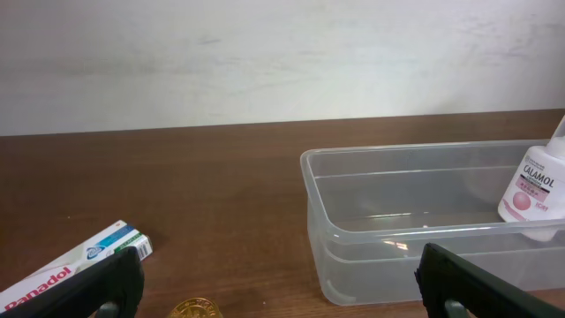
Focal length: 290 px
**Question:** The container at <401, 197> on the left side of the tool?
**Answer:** No.

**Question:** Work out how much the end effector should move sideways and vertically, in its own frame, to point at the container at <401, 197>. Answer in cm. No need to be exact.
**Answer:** Move the gripper 14 centimeters right and 12 centimeters down.

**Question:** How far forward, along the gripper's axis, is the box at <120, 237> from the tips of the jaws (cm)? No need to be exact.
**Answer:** Estimated 16 centimeters.

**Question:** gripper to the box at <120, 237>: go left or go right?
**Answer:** Should be left.

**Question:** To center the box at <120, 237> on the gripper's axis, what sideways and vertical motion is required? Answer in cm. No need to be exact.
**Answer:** The sideways and vertical offset from the gripper's axis to the box at <120, 237> is 17 centimeters left and 13 centimeters down.

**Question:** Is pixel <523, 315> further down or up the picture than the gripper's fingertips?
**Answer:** Pixel <523, 315> is further down in the picture.

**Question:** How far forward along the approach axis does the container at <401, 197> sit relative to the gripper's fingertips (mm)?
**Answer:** 221 millimeters forward.

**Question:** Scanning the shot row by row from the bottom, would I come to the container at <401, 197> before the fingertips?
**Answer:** No.

